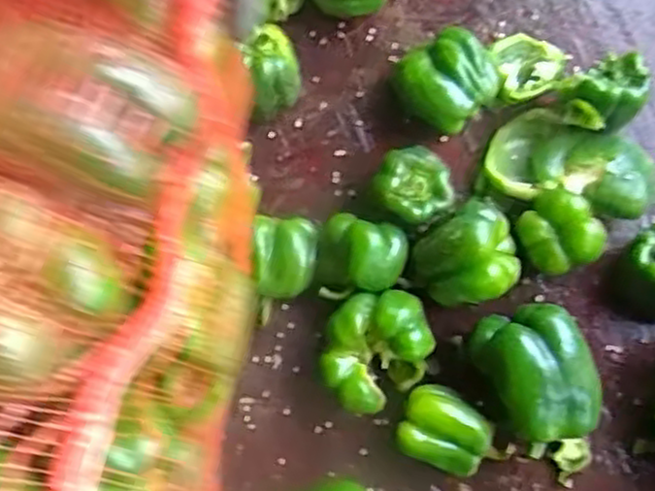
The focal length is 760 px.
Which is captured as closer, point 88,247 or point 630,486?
point 88,247

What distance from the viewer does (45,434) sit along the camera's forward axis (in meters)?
0.28

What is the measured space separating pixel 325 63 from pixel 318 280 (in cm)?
20.5

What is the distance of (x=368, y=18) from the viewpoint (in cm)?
68.7

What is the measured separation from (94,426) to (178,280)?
67mm

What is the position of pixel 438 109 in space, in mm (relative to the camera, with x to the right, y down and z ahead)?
(92, -113, 631)

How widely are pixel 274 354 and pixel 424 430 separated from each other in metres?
0.14

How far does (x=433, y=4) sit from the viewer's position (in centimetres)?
70.1

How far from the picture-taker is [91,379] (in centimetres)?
28.9

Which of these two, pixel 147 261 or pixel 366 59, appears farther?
pixel 366 59

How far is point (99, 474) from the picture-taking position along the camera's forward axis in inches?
11.43

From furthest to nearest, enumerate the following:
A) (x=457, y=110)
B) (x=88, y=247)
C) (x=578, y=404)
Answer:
(x=457, y=110), (x=578, y=404), (x=88, y=247)

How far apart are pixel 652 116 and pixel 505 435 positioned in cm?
31.0

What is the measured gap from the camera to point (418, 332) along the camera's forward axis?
0.59m

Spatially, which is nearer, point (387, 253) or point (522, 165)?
point (387, 253)

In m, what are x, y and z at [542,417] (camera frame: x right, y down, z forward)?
(0.157, 0.125, 0.552)

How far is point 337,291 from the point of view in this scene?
0.62 m

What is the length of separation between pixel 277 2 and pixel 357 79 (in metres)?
0.10

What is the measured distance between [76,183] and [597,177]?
47.0 centimetres

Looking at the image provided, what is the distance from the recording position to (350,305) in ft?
1.96

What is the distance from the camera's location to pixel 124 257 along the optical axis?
300mm

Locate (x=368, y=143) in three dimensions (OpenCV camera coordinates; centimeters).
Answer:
(3.6, -9.1, 67.7)

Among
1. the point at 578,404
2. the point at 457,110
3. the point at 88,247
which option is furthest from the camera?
the point at 457,110
